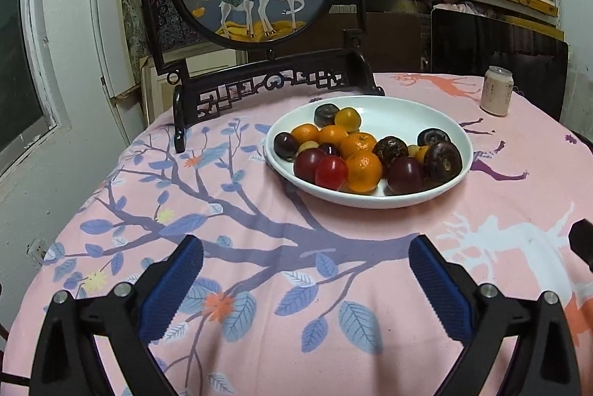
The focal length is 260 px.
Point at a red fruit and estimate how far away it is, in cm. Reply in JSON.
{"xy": [331, 174], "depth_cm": 22.3}
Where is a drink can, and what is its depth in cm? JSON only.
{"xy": [497, 88], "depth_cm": 36.8}
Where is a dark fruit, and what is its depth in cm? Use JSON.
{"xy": [405, 172], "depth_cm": 22.3}
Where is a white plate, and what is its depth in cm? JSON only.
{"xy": [386, 116], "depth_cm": 38.3}
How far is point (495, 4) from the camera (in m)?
0.848
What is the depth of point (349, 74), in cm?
50.3
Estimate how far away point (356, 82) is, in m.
0.508
